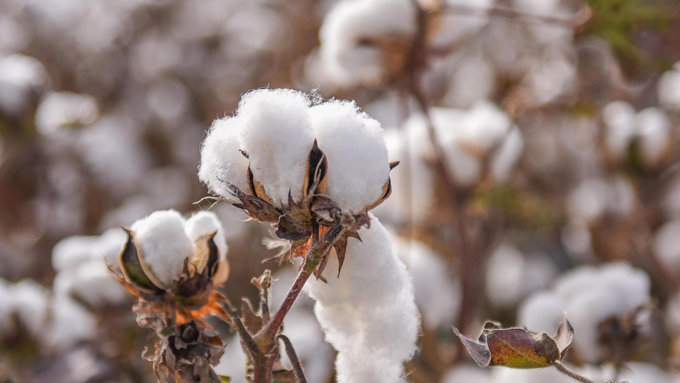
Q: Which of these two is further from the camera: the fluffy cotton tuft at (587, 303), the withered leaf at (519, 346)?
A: That's the fluffy cotton tuft.
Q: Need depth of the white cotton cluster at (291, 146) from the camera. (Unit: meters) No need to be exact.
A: It's 0.35 meters away.
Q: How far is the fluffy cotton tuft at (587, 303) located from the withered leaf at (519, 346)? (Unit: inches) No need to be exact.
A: Roughly 7 inches in a straight line.
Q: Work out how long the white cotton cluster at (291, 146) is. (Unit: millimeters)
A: around 69 millimeters
